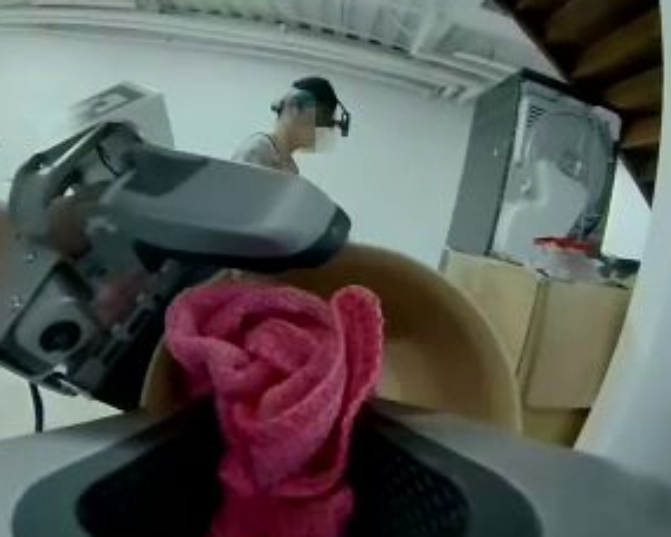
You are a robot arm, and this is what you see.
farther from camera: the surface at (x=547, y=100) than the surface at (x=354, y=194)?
no
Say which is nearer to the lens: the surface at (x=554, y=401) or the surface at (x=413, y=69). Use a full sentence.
Looking at the surface at (x=554, y=401) and the surface at (x=413, y=69), the camera sits closer to the surface at (x=554, y=401).
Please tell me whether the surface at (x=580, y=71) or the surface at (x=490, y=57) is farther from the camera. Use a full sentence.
Between the surface at (x=580, y=71) and the surface at (x=490, y=57), the greater distance from the camera belongs to the surface at (x=490, y=57).
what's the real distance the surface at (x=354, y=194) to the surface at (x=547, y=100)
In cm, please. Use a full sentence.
Between the surface at (x=354, y=194) and the surface at (x=547, y=100), the distance is 218 cm.
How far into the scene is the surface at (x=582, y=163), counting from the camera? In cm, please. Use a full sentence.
The estimated depth of the surface at (x=582, y=163) from the camera is 137 cm.
